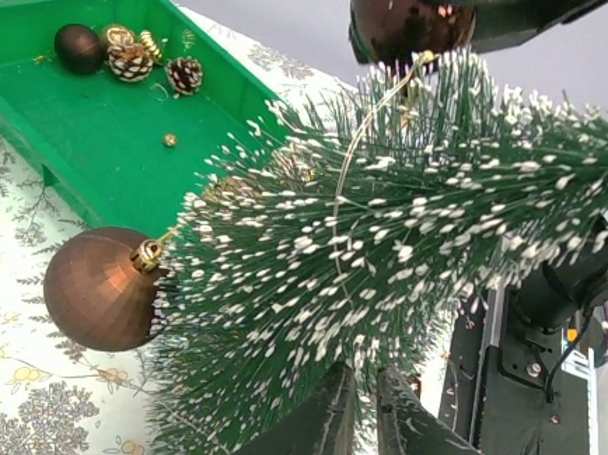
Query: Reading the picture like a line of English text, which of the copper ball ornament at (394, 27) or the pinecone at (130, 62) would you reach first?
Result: The pinecone
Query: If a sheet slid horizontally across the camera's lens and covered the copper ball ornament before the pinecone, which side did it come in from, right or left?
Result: Right
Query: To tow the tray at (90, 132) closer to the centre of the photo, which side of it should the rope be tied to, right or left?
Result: Right
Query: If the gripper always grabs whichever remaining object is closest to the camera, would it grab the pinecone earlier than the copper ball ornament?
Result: No
